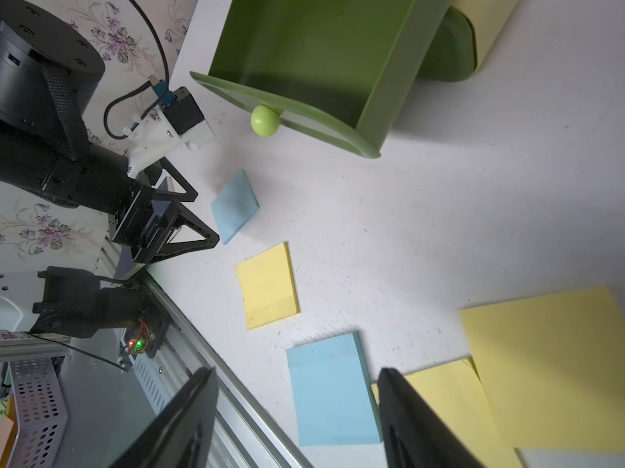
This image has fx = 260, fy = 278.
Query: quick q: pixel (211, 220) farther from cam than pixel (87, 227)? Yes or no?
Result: No
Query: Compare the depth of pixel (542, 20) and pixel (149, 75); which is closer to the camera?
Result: pixel (542, 20)
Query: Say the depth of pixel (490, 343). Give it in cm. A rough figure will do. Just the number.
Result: 19
